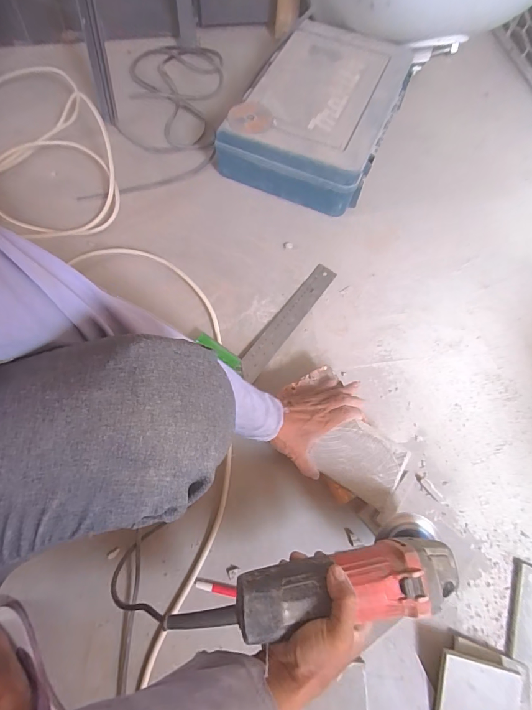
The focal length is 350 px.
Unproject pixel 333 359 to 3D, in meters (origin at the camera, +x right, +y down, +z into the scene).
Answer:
(0.119, 0.007, 0.634)

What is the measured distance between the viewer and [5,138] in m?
0.80

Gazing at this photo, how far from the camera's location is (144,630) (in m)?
0.47

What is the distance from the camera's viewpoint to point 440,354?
652mm

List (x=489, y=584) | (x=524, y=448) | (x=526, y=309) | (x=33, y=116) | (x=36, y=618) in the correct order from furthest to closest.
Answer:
(x=33, y=116), (x=526, y=309), (x=524, y=448), (x=489, y=584), (x=36, y=618)

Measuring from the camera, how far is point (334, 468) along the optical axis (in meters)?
0.51

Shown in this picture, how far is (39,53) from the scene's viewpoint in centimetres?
81.3

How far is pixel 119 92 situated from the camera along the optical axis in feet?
2.72

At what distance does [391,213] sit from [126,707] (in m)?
0.85

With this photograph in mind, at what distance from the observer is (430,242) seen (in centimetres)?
75.0

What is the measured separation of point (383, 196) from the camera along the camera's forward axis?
77.0 centimetres

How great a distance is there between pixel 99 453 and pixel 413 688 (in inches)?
20.72

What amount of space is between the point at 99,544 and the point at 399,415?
0.51 m

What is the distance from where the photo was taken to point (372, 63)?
30.78 inches

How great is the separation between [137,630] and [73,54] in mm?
1175

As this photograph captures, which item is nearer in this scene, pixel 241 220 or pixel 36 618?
pixel 36 618

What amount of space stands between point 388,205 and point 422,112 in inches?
12.66

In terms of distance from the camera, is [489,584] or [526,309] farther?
[526,309]

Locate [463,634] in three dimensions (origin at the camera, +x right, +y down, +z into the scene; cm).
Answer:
(26.3, 37.3, 49.2)

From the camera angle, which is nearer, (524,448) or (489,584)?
(489,584)

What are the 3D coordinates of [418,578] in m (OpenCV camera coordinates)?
(0.150, 0.221, 0.361)

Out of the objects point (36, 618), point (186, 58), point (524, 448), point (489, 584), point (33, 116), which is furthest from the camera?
point (186, 58)

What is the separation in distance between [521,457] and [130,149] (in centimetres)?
98.1
